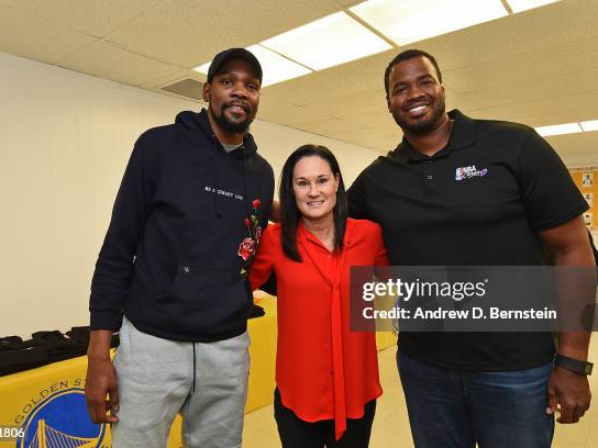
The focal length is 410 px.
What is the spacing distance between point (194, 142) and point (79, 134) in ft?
8.51

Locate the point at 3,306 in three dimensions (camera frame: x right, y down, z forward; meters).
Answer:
(-2.21, 0.62, 3.00)

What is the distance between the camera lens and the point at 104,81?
3556mm

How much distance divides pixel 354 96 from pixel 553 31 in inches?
68.5

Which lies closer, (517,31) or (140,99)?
(517,31)

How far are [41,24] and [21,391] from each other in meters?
2.18

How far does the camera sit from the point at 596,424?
2.97 metres

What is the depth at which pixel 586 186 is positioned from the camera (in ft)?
24.2

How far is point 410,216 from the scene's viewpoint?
134 centimetres

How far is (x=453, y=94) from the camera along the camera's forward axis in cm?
406

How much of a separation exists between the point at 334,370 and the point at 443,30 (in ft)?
7.75

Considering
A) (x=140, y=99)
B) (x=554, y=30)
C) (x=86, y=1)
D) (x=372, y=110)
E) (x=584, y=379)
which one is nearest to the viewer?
(x=584, y=379)

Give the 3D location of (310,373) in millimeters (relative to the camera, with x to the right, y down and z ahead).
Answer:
(36, 480, 1307)

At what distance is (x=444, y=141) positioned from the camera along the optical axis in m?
1.40

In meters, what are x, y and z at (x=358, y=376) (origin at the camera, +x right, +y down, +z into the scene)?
(0.19, 0.49, 1.33)

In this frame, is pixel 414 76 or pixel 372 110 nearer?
pixel 414 76

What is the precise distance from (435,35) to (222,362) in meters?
2.53

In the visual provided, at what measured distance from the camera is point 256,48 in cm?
296

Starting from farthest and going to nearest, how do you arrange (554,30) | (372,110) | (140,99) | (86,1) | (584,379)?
1. (372,110)
2. (140,99)
3. (554,30)
4. (86,1)
5. (584,379)

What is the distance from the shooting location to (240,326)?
1322 millimetres

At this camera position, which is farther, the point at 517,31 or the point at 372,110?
the point at 372,110

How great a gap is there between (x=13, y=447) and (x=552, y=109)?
541 centimetres

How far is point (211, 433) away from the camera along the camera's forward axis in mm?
1311
